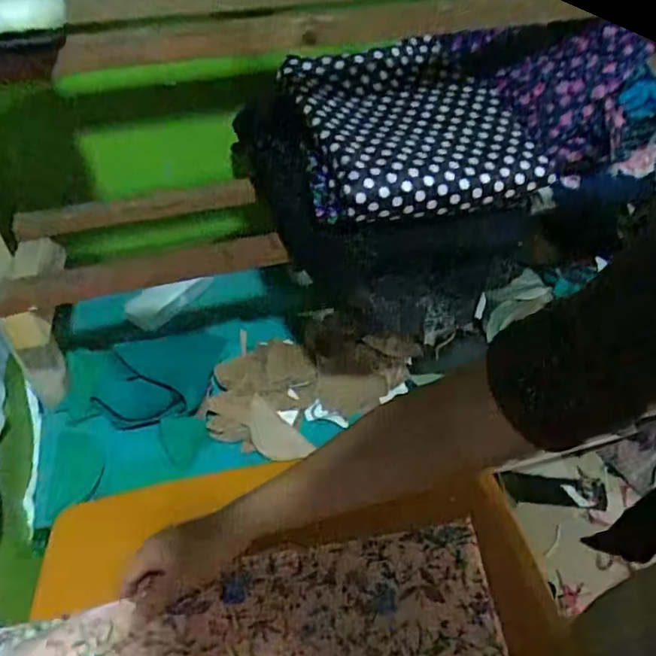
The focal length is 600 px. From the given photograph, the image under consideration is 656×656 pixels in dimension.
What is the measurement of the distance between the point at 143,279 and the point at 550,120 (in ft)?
1.609

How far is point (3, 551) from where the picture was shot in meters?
0.823

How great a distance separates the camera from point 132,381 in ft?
2.736

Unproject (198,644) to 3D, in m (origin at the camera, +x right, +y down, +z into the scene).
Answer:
(-0.108, 0.264, 0.499)

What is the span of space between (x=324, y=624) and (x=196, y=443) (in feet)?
1.076

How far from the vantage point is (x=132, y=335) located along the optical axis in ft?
3.200

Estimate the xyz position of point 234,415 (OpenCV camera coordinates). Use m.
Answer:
(-0.125, 0.117, 0.797)

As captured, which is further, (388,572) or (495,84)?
(495,84)

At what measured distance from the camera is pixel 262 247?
690 mm

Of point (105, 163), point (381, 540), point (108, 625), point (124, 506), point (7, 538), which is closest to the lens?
point (108, 625)

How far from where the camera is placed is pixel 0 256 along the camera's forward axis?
0.730m

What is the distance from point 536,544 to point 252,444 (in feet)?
2.503

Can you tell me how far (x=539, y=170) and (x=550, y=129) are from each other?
0.200ft

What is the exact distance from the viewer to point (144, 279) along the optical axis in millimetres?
710

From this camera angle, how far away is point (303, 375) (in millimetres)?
861

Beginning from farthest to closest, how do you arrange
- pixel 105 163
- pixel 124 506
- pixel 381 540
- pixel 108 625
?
pixel 105 163 > pixel 124 506 > pixel 381 540 > pixel 108 625

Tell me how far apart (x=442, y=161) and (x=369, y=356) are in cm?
34.4

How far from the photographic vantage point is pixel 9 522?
84.2cm

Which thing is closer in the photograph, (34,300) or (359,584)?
(359,584)

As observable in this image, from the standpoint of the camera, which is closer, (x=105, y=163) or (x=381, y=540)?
(x=381, y=540)

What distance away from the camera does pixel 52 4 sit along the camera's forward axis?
1.578ft

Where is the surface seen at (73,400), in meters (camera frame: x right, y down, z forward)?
(-0.348, 0.099, 0.816)

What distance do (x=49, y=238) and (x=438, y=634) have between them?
66.0cm
